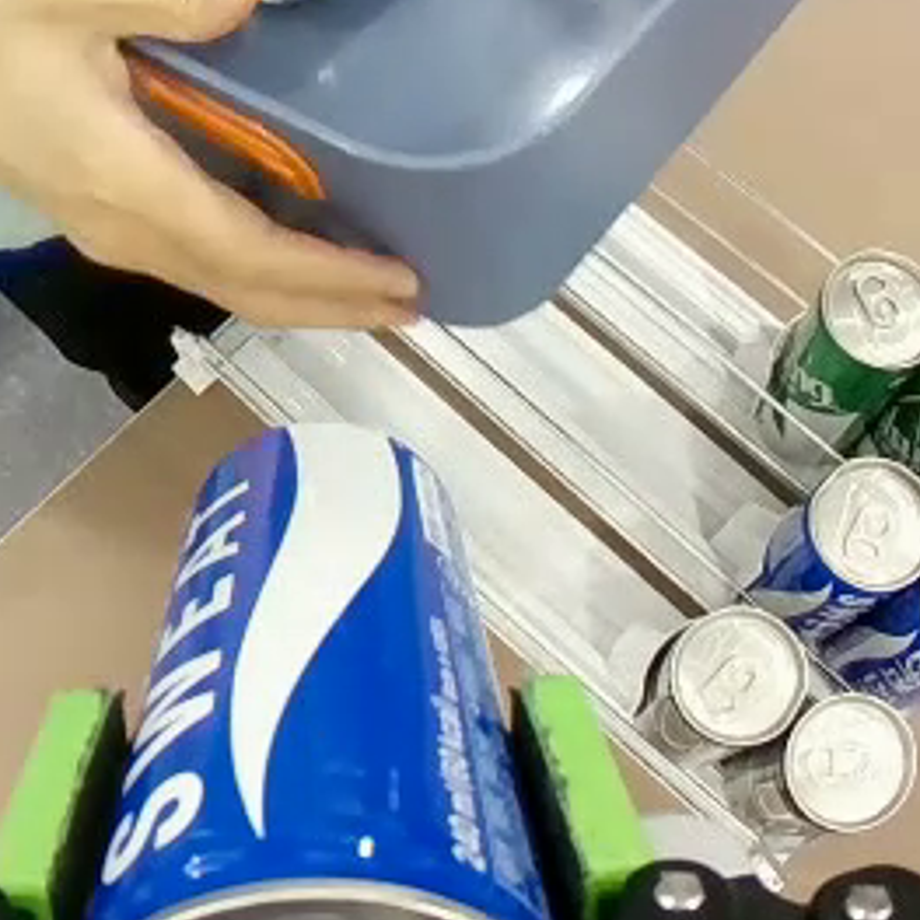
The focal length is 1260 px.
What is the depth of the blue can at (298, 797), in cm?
12.9
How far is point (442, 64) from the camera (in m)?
0.459
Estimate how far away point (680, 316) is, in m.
0.623
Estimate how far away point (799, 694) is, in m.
0.433
